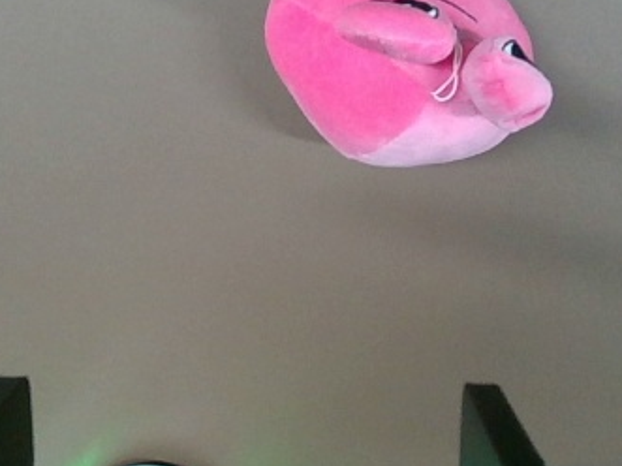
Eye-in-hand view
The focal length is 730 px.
how much do we translate the arm in the plane perpendicular to the gripper's axis to target the pink toy In the wrist camera view, aligning the jaws with the pink toy takes a move of 6.4 centimetres right and 9.6 centimetres up.
How far is the pink toy beyond where the jaws currently end, along the gripper axis? The fingertips would draw even with the pink toy after a forward move of 22.4 centimetres.
